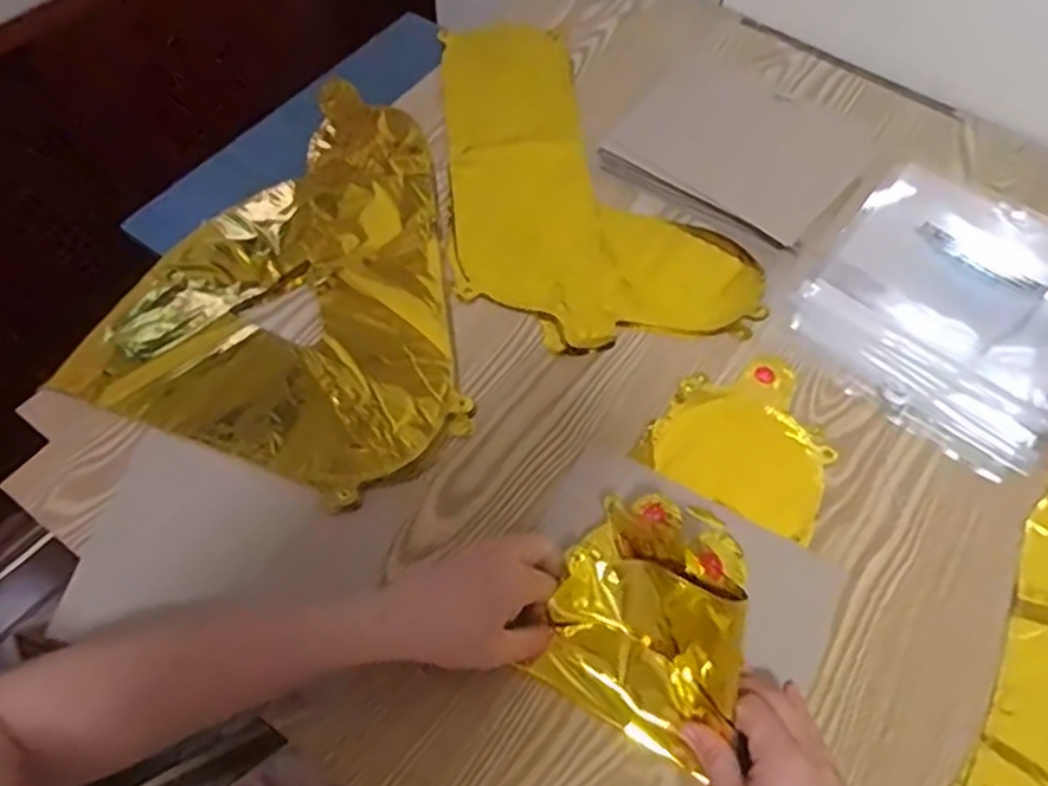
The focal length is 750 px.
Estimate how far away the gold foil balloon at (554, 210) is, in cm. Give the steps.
Opposite edges: (556, 36), (556, 352)
Real span ≈ 28.2 cm
Span in pixels = 352 - 36 = 316 px
Depth = focal length · real span / span in pixels = 750 · 28.2 / 316 = 66.9 cm
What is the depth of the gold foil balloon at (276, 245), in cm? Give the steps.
Opposite edges: (412, 117), (123, 417)
Real span ≈ 33.3 cm
Span in pixels = √((412 - 123)² + (417 - 117)²) = 417 px
Depth = focal length · real span / span in pixels = 750 · 33.3 / 417 = 59.9 cm
